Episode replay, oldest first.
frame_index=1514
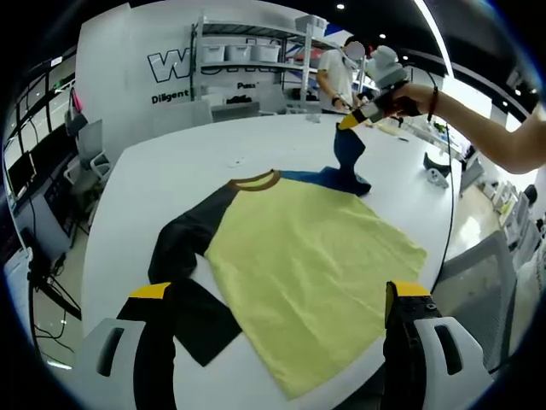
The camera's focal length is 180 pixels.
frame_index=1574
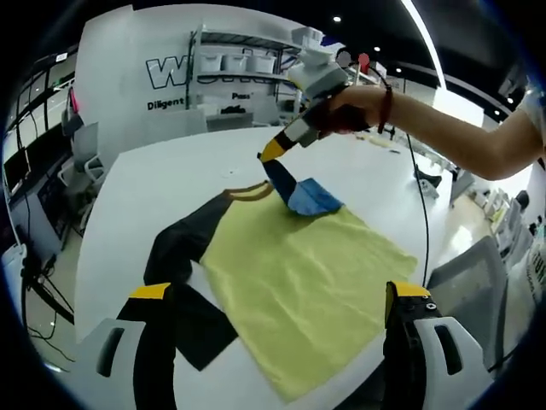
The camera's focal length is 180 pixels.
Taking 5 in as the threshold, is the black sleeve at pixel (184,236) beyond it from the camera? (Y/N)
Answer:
Y.
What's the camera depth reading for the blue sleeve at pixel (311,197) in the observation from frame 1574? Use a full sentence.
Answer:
The blue sleeve at pixel (311,197) in the observation from frame 1574 sits 18 in from the camera.
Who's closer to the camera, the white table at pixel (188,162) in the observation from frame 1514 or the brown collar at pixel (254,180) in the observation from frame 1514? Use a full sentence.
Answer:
Measured from the camera, the closer of the white table at pixel (188,162) in the observation from frame 1514 and the brown collar at pixel (254,180) in the observation from frame 1514 is the brown collar.
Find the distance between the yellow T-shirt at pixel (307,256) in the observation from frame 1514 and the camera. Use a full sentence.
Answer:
By my estimate, the yellow T-shirt at pixel (307,256) in the observation from frame 1514 is 11 in from the camera.
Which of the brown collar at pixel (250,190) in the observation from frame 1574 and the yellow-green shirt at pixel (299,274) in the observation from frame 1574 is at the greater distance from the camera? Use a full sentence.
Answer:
In terms of distance to the camera, between the brown collar at pixel (250,190) in the observation from frame 1574 and the yellow-green shirt at pixel (299,274) in the observation from frame 1574 the larger belongs to the brown collar.
